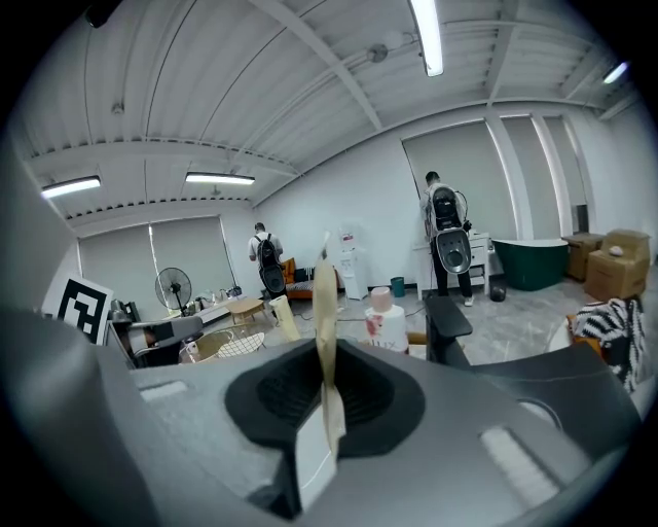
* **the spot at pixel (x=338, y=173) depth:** 281 centimeters.
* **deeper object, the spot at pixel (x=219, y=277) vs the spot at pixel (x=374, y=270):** The spot at pixel (x=219, y=277).
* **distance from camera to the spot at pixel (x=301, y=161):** 294 centimeters.
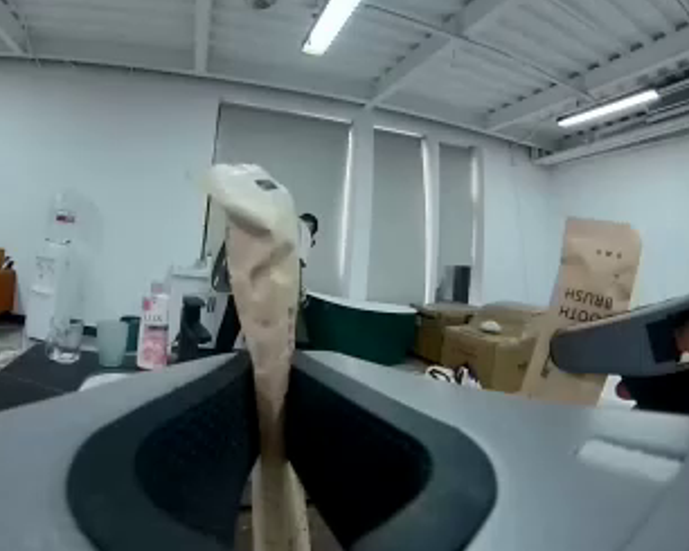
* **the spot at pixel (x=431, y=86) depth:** 346 centimeters.
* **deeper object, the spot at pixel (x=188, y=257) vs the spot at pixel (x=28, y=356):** The spot at pixel (x=188, y=257).
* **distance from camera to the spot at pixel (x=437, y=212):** 422 centimeters.
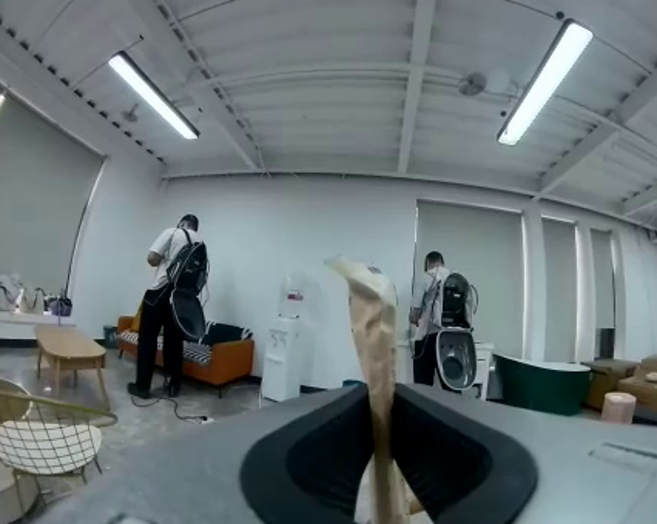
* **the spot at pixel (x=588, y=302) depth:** 194 centimeters.
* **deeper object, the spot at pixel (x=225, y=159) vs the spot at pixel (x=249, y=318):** The spot at pixel (x=225, y=159).
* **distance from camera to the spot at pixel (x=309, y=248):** 293 centimeters.
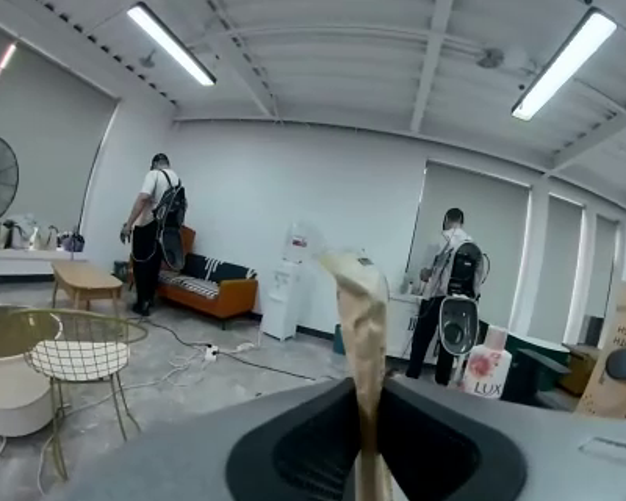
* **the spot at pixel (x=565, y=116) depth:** 136 centimeters.
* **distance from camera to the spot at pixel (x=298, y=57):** 213 centimeters.
